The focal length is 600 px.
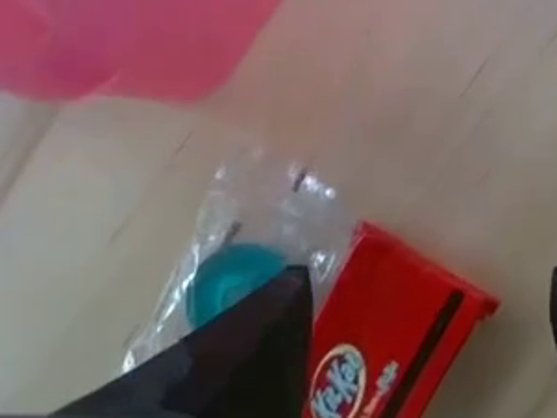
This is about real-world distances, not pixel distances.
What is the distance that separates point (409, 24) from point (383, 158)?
0.033 metres

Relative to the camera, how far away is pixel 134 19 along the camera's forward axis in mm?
164

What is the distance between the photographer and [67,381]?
0.169m

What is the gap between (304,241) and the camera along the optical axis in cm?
14.9

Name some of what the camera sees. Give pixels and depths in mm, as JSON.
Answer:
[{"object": "red KitKat", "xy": [383, 367], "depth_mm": 135}]

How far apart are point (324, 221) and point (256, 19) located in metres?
0.053

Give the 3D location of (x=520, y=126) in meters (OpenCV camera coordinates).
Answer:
(0.057, -0.019, 0.133)

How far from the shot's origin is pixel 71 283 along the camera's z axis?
0.169 metres

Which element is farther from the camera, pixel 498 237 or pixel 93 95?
pixel 93 95

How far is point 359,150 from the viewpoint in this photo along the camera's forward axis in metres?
0.145

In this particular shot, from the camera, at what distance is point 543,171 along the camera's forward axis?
0.131 meters

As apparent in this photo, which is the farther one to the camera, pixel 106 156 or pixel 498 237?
pixel 106 156

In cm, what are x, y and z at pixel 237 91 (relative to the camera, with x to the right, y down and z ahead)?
(-1.0, -3.0, 15.5)

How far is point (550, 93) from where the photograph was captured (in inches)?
5.14

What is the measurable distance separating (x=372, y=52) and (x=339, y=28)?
0.011 m

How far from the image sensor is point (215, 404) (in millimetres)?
64

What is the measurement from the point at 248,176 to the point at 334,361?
50 mm
